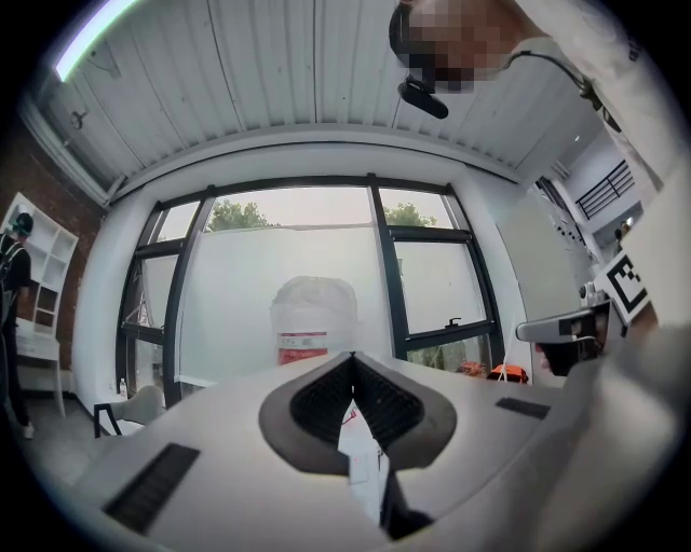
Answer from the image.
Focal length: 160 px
depth order point <462, 209> vs the bottle at <313, 319> - farther: Point <462, 209>
depth order point <270, 195> vs point <347, 137> - farther: Point <270, 195>
depth order point <256, 177> vs point <477, 313> - farther: Point <256, 177>
